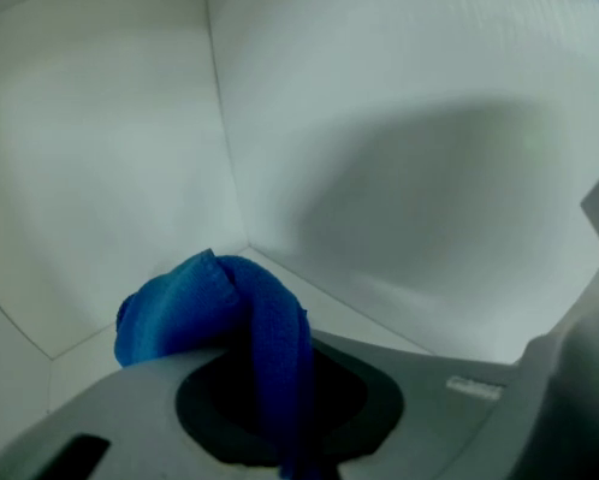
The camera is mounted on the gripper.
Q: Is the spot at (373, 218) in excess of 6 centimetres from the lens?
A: yep
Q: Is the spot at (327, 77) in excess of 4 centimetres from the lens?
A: yep
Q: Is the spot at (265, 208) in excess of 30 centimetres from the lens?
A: nope
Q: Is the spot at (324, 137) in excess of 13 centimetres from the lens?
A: nope
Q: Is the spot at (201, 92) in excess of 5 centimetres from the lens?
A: yep
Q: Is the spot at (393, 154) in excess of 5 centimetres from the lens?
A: yep
